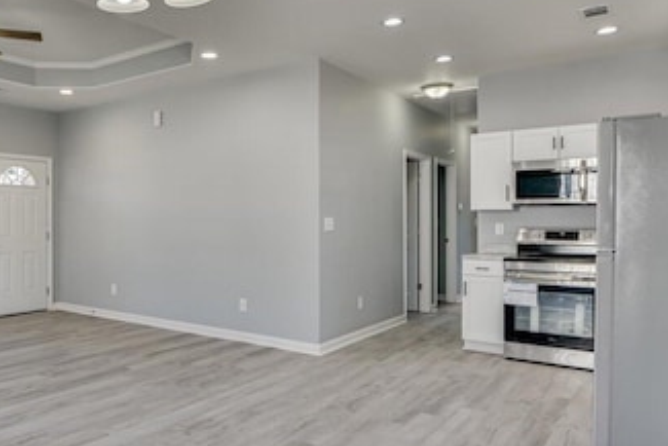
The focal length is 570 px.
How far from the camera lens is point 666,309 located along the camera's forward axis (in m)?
2.80

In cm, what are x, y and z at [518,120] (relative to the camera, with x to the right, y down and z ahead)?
(170, -99, 613)

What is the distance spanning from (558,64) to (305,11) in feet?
9.49

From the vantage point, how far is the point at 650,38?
5.35 m

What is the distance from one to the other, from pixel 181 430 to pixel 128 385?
1023mm

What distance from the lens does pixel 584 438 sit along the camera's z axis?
3653mm

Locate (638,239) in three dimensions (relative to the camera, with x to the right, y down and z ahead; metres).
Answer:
(1.27, 0.08, 2.85)

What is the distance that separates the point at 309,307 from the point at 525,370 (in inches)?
73.1

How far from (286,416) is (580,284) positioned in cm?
291

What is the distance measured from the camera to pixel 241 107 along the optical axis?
5.77 meters

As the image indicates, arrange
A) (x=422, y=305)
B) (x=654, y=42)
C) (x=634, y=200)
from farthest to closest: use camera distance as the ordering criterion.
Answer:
(x=422, y=305) > (x=654, y=42) > (x=634, y=200)

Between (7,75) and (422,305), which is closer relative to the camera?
(7,75)

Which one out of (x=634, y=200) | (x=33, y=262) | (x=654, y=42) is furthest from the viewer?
(x=33, y=262)

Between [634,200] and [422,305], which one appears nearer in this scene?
[634,200]

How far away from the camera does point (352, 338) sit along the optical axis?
19.3ft

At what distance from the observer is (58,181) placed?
23.6ft

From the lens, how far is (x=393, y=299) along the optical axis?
691 cm

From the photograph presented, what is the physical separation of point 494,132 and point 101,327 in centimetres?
466

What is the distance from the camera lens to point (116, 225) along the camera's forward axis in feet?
21.8

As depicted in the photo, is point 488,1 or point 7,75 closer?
point 488,1

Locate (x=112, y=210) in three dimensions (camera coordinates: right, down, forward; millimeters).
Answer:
(-2783, -159, 6702)

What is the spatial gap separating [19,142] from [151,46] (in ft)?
8.79

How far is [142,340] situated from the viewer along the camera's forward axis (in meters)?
5.58
